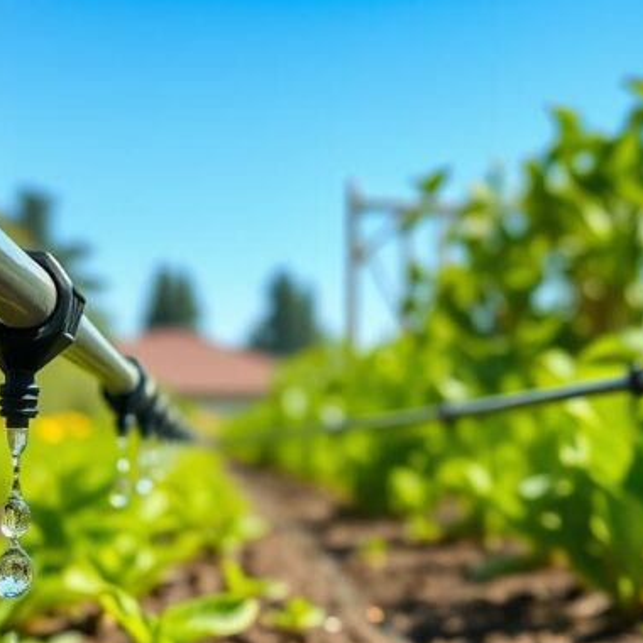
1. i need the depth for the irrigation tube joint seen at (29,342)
~35.5 centimeters
